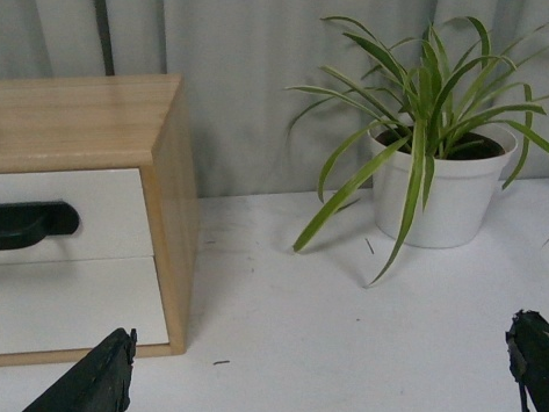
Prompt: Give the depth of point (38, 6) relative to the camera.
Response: About 0.54 meters.

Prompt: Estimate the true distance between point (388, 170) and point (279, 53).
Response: About 0.20 meters.

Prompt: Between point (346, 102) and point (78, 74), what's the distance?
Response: About 0.35 meters.

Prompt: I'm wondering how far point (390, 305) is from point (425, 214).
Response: About 0.13 meters.

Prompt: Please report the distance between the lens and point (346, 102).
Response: About 0.64 meters.

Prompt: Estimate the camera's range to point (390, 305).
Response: About 0.50 meters.

